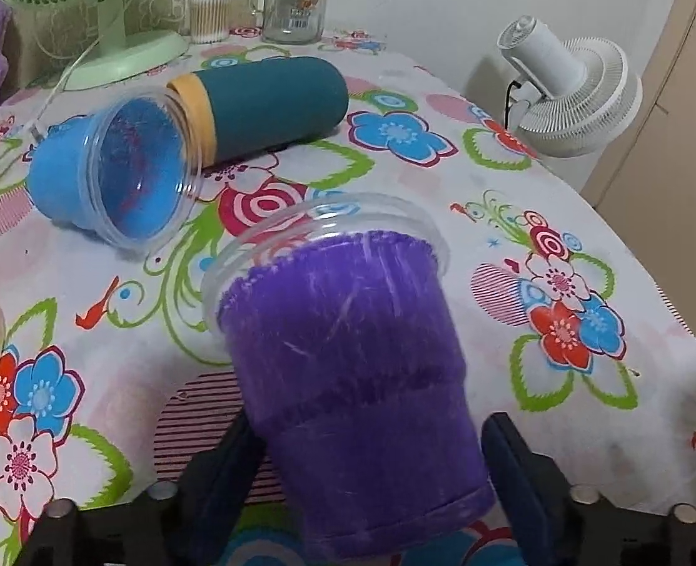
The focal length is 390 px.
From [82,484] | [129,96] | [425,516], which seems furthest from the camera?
[129,96]

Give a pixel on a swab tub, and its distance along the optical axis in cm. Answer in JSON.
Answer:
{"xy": [209, 15], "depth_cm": 39.5}

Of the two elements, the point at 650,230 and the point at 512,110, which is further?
the point at 650,230

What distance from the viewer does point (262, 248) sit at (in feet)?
0.30

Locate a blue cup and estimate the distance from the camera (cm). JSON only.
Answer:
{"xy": [117, 171], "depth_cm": 16.7}

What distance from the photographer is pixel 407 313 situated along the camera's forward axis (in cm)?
8.6

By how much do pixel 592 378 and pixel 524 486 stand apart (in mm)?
109

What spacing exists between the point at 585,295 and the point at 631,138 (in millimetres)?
1079

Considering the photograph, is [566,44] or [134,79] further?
[566,44]

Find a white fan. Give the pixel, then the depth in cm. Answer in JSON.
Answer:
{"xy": [574, 89], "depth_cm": 53.8}

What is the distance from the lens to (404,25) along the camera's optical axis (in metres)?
0.57

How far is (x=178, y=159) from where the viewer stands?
0.19 metres

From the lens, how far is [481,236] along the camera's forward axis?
206 millimetres

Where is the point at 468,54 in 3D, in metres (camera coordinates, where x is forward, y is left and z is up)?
(0.658, -0.235, 0.473)

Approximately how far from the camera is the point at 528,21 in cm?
49.4

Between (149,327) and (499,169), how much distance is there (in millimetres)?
249

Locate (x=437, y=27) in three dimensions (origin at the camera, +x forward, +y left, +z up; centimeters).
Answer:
(59.5, -15.8, 48.5)

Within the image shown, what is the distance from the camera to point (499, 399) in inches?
5.58

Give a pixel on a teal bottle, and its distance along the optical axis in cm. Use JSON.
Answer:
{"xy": [267, 108], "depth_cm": 20.5}

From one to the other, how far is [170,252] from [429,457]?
152 mm

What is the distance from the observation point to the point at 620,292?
195mm

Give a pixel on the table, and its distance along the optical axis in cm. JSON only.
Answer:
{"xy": [586, 227], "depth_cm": 23.2}
